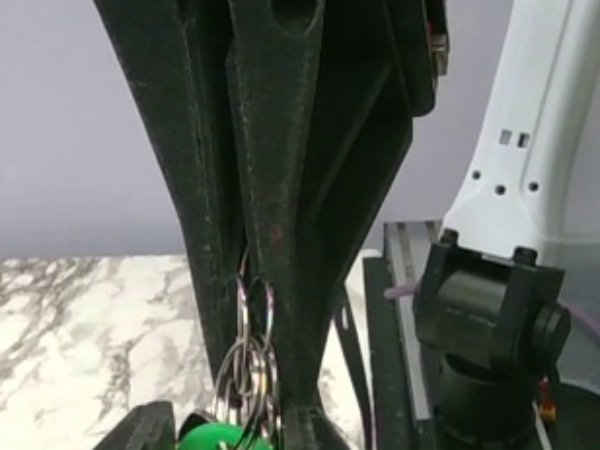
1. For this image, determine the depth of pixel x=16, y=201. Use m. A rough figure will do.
Depth: 0.80 m.
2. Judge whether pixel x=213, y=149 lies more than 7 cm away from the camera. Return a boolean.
True
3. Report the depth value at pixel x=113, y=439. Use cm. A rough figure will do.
About 12 cm from the camera.
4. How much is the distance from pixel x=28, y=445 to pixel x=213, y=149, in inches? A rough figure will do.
18 in
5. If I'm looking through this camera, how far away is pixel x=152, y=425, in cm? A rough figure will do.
I'd estimate 13 cm.
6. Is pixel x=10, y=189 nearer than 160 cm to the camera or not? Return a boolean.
True
